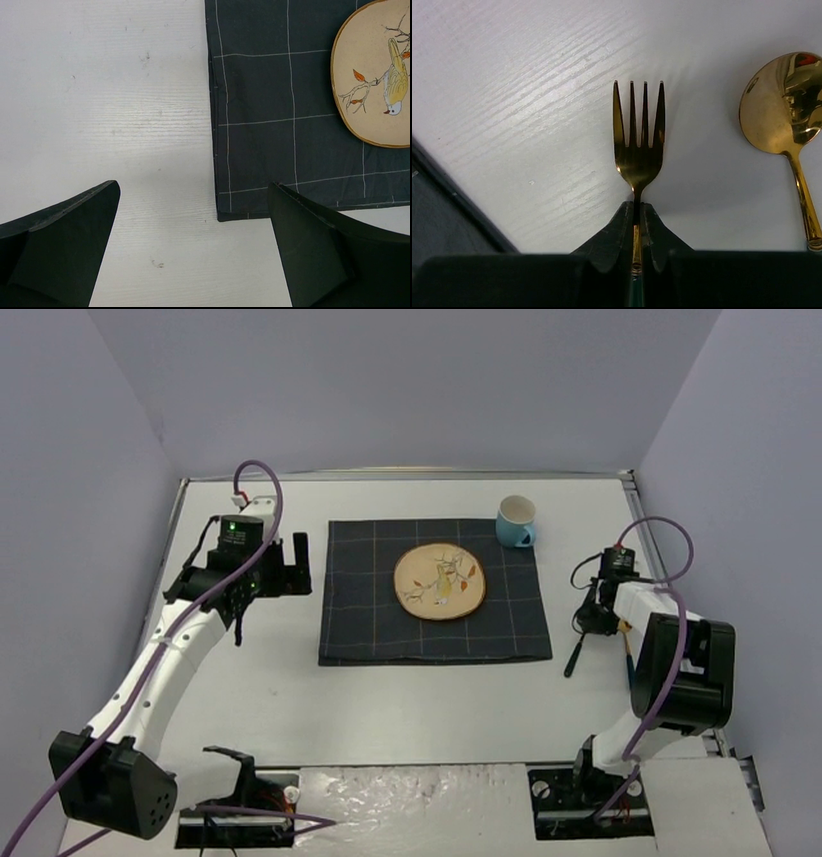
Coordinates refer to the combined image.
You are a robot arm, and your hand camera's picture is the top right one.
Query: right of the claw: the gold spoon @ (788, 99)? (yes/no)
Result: yes
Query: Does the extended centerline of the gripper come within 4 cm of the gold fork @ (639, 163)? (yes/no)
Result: yes
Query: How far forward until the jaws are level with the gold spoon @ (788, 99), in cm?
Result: 1.4 cm
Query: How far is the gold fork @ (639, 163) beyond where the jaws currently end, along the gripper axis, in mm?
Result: 8 mm
